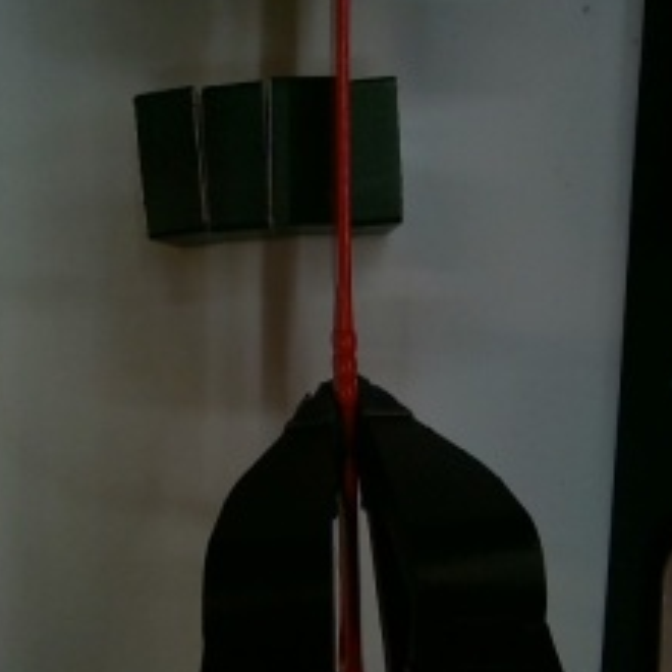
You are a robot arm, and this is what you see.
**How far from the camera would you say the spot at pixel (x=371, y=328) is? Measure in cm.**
20.2

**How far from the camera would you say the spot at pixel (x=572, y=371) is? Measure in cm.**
20.3

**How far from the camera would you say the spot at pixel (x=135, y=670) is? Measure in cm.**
21.0

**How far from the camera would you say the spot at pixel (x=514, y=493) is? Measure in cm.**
20.6

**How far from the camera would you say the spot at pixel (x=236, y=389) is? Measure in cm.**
20.4

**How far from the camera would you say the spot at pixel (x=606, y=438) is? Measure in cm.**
20.4

